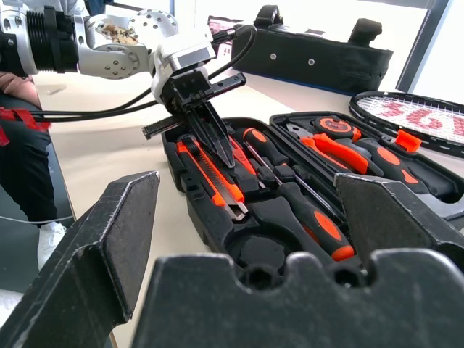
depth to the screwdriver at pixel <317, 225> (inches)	9
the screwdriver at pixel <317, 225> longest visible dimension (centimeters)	9
